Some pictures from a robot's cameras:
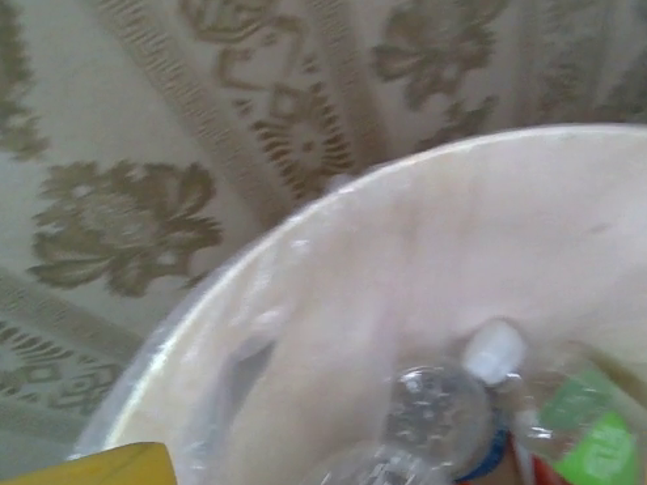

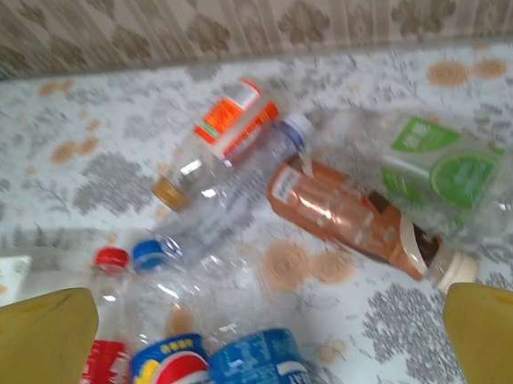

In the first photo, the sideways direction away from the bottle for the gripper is left.
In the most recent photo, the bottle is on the right.
